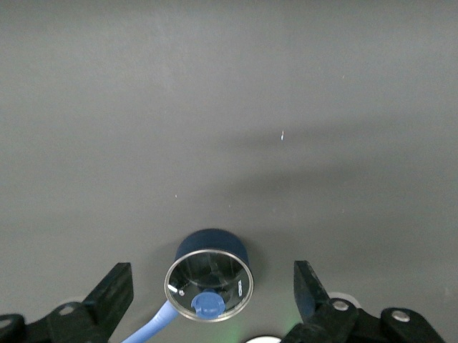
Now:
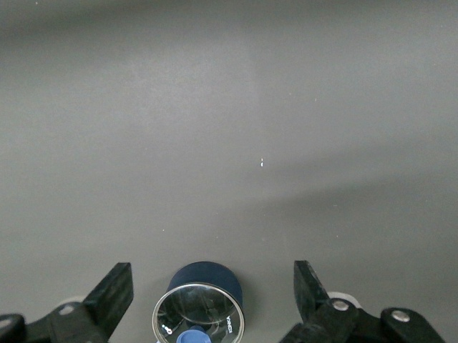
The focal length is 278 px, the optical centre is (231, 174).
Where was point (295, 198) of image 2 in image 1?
[310, 172]
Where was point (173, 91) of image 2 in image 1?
[200, 53]
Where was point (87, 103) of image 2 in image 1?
[104, 56]
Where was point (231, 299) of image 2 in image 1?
[241, 263]
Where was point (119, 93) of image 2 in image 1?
[140, 48]
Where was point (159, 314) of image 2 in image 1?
[171, 279]
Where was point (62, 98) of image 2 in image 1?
[76, 47]
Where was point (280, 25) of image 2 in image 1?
out of view
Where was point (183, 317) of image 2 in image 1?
[191, 280]
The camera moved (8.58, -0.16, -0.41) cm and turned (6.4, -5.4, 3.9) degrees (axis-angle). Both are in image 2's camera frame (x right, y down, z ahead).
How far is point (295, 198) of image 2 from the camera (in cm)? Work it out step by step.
In image 1: (310, 172)
Lens distortion: small
Without the rotation = (310, 172) rotated by (-6.4, 5.4, -3.9) degrees = (340, 197)
Shift in x = 340 - 295 = 45 px
Pixels from centre = 340 - 231 = 109 px
Depth = (focal length * move right - pixels from centre * move ahead) / shift = (278 * 8.58 - 109 * (-0.41)) / 45 = (2385.24 - (-44.69)) / 45 = 2429.93 / 45 = 54.0 cm
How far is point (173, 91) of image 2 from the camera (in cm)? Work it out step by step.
In image 1: (200, 53)
Lens distortion: small
Without the rotation = (200, 53) rotated by (-6.4, 5.4, -3.9) degrees = (220, 90)
Shift in x = 220 - 173 = 47 px
Pixels from centre = 220 - 231 = -11 px
Depth = (focal length * move right - pixels from centre * move ahead) / shift = (278 * 8.58 - (-11) * (-0.41)) / 47 = (2385.24 - 4.51) / 47 = 2380.73 / 47 = 50.7 cm
